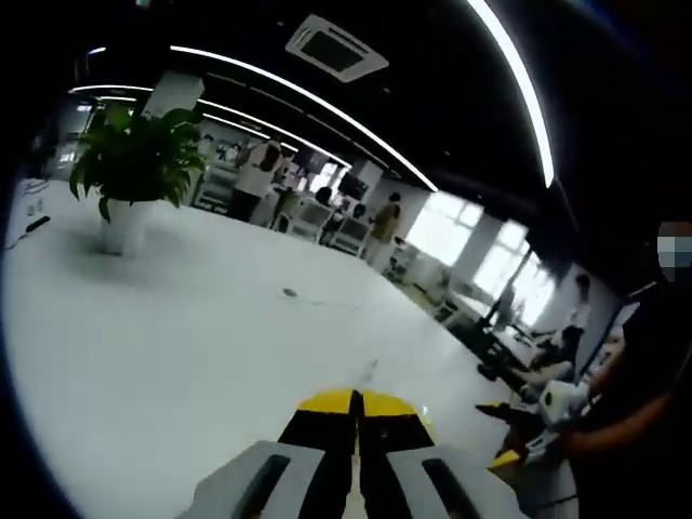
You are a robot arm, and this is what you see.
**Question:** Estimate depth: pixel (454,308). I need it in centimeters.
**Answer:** 240.1 cm

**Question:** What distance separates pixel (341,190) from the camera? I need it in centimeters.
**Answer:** 350.4 cm

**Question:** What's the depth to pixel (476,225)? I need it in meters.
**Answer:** 4.560 m

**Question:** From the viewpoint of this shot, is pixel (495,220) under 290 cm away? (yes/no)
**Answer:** no

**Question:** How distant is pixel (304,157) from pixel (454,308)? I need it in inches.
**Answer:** 113.4 in

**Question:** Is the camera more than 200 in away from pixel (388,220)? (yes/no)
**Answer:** no

